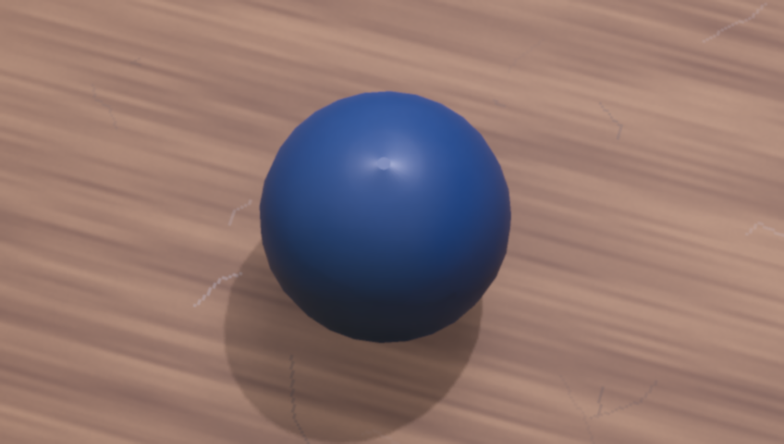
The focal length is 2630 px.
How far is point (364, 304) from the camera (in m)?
0.572
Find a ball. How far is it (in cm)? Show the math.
Position in the image: (385, 216)
Endpoints: (377, 91), (393, 342)
Apparent span = √((393 − 377)² + (342 − 91)²) = 252 px
Real span ≈ 5.6 cm
Depth = focal length × real span ÷ apparent span = 2630 × 5.6 ÷ 252 = 58.4 cm
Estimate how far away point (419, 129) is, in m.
0.573
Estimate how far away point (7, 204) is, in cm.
62.6
